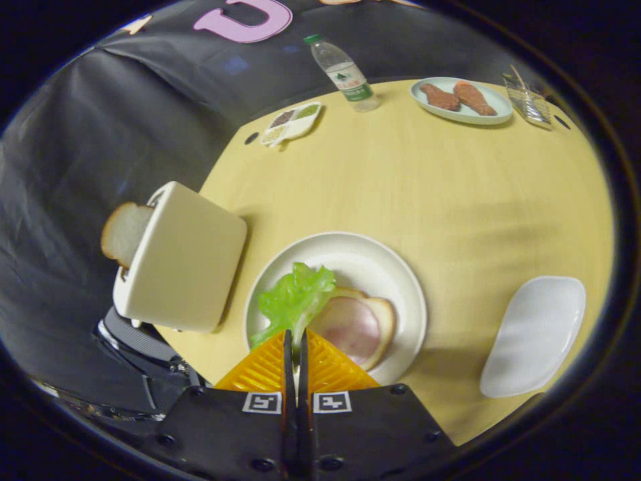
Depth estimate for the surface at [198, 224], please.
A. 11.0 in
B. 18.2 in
A.

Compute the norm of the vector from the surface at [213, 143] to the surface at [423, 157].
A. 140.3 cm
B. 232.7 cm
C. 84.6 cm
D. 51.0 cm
C.

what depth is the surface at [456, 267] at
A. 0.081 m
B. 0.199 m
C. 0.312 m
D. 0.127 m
B.

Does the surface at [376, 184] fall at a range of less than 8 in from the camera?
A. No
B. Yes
A.

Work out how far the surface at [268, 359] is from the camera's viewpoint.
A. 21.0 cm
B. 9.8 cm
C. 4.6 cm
B.

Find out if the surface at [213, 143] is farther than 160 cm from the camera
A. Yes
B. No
B.

